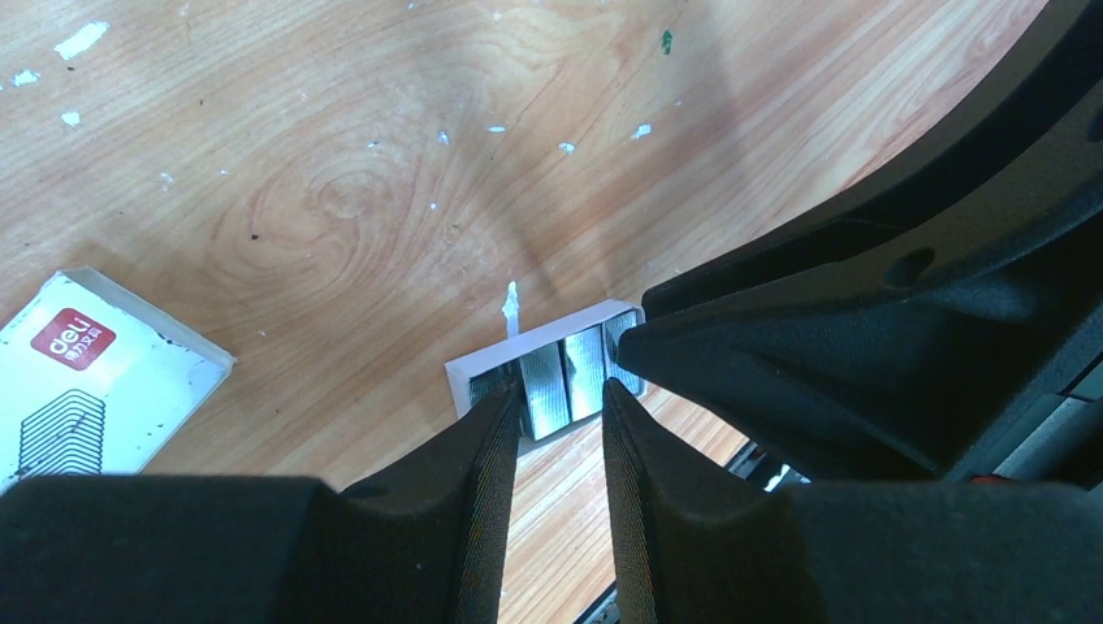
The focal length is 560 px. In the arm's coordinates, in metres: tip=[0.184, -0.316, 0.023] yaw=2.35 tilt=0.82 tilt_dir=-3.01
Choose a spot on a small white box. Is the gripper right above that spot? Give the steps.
Small white box: pixel (108, 371)
Where the gripper would land: (549, 381)
Gap right in the picture ≈ -0.093 m
Gap up in the picture ≈ 0.021 m
Picture right, in the arm's axes = (cos(yaw), sin(yaw)) = (cos(2.35), sin(2.35)) = (-0.703, 0.711)
Picture up, in the arm's axes = (-sin(yaw), cos(yaw)) = (-0.711, -0.703)
Move = gap right * picture right + gap up * picture up = -0.093 * (-0.703, 0.711) + 0.021 * (-0.711, -0.703) = (0.050, -0.081) m
New position = tip + move = (0.184, -0.316) + (0.050, -0.081) = (0.234, -0.397) m
Distance to move = sqrt(0.050^2 + (-0.081)^2) = 0.095 m
Lined up (within 0.02 m)? 0.095 >= 0.02, so no
